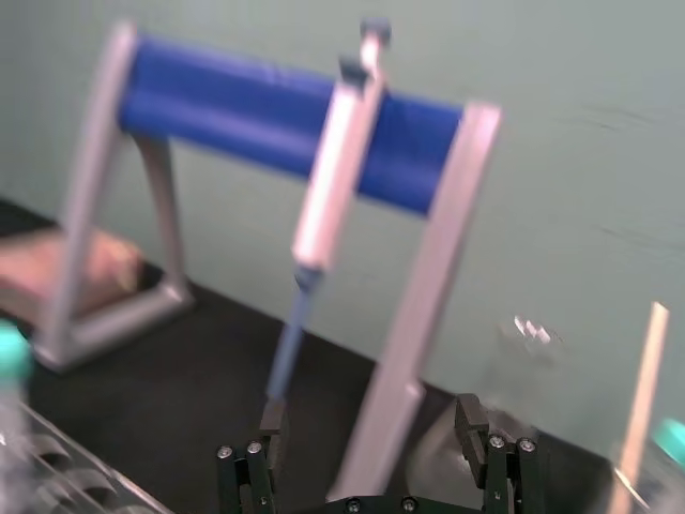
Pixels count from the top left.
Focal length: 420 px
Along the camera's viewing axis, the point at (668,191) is 0.509 metres out.
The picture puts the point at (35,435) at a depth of 0.232 metres.
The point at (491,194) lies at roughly 0.593 metres from the camera.
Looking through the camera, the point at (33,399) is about 0.321 metres away.
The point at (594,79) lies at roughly 0.508 metres from the camera.
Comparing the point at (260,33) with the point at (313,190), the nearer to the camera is the point at (313,190).
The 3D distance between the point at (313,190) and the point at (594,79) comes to 0.453 metres.
